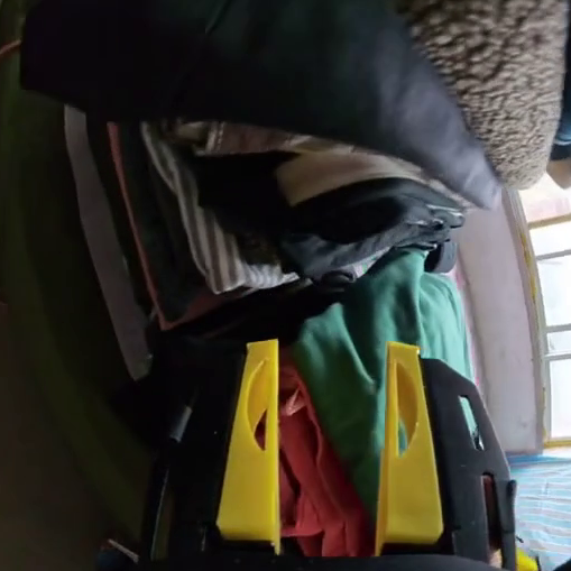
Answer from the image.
<question>dist the spot at pixel (567, 408) to the spot at pixel (414, 75), in m?</question>
<answer>approximately 2.88 metres</answer>
<question>From the camera, how far is the spot at pixel (544, 344), in m?</question>
<answer>approximately 1.82 metres</answer>
<question>At what distance from the camera does the spot at pixel (549, 386) appear, in m?</question>
<answer>approximately 1.78 metres</answer>
<question>Range to the spot at pixel (414, 75), in m?</question>
<answer>approximately 0.11 metres</answer>
<question>What's the depth to the spot at pixel (567, 408), in m?</question>
<answer>approximately 1.72 metres</answer>
<question>Guess how far the spot at pixel (238, 246) is from the lens. Measure in m.</question>
<answer>approximately 0.22 metres</answer>
<question>Give an estimate of the distance between the spot at pixel (274, 123) and the spot at pixel (549, 386). Measure in m.</question>
<answer>approximately 2.72 metres</answer>
